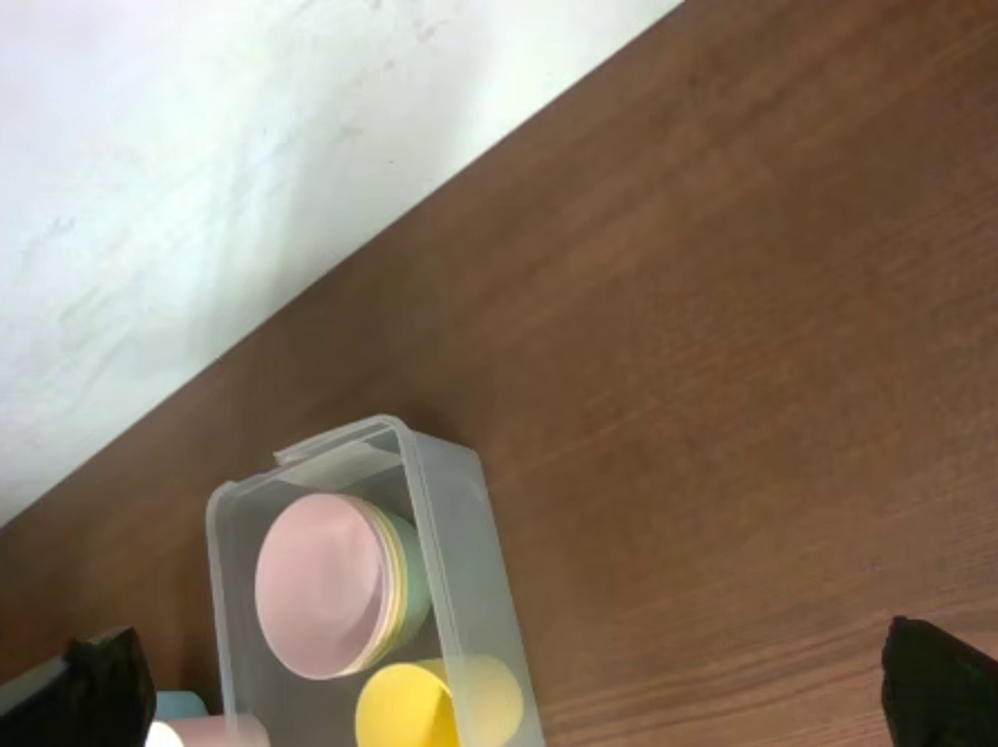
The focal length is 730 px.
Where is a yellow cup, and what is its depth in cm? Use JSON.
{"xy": [408, 745], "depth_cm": 41.0}
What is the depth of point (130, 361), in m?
0.657
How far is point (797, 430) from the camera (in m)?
0.403
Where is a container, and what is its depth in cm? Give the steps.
Position in the image: (379, 461)
Edge pixels: (218, 641), (511, 604)
Apparent size = √((511 − 218)² + (641 − 604)²) = 295 px
Real size ≈ 20.3 cm
Depth = focal length × real size ÷ apparent size = 730 × 20.3 ÷ 295 = 50.2 cm
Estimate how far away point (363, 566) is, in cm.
48.2
